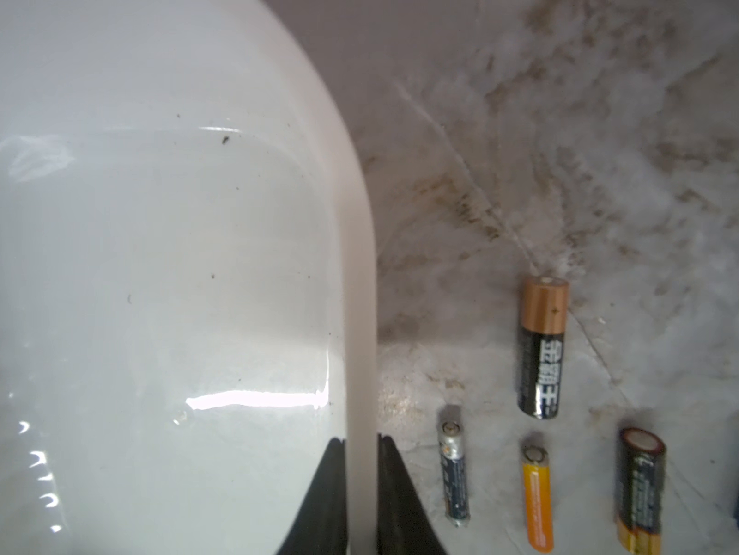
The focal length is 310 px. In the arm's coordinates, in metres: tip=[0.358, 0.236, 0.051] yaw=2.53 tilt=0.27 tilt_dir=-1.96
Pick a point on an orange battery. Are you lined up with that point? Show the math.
Orange battery: pixel (536, 469)
Where the gripper would land: (369, 389)
Gap right in the image ≈ 0.069 m
Gap up in the image ≈ -0.026 m
Image right, in the arm's axes = (cos(yaw), sin(yaw)) = (cos(2.53), sin(2.53)) = (-0.819, 0.574)
Image up, in the arm's axes = (-sin(yaw), cos(yaw)) = (-0.574, -0.819)
Move = gap right * image right + gap up * image up = 0.069 * (-0.819, 0.574) + (-0.026) * (-0.574, -0.819) = (-0.042, 0.061) m
Goal = tip + move = (0.358, 0.236) + (-0.042, 0.061) = (0.316, 0.297) m
Distance to move = sqrt((-0.042)^2 + 0.061^2) = 0.074 m
Lined up (within 0.02 m)? 0.074 >= 0.02, so no
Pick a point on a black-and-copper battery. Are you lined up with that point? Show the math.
Black-and-copper battery: pixel (545, 292)
Where the gripper would land: (369, 389)
Gap right in the image ≈ 0.061 m
Gap up in the image ≈ 0.043 m
Image right, in the arm's axes = (cos(yaw), sin(yaw)) = (cos(2.53), sin(2.53)) = (-0.819, 0.574)
Image up, in the arm's axes = (-sin(yaw), cos(yaw)) = (-0.574, -0.819)
Move = gap right * image right + gap up * image up = 0.061 * (-0.819, 0.574) + 0.043 * (-0.574, -0.819) = (-0.075, 0.000) m
Goal = tip + move = (0.358, 0.236) + (-0.075, 0.000) = (0.283, 0.236) m
Distance to move = sqrt((-0.075)^2 + 0.000^2) = 0.075 m
Lined up (within 0.02 m)? 0.075 >= 0.02, so no
